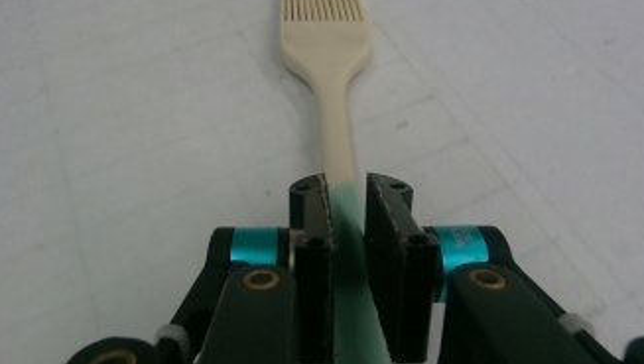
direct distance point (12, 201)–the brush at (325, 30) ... 114 millimetres
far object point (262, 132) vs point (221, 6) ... Point (221, 6)
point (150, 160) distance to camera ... 129 millimetres
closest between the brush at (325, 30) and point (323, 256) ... Point (323, 256)
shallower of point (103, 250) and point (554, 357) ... Point (554, 357)
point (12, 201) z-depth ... 121 millimetres
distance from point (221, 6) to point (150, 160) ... 74 millimetres
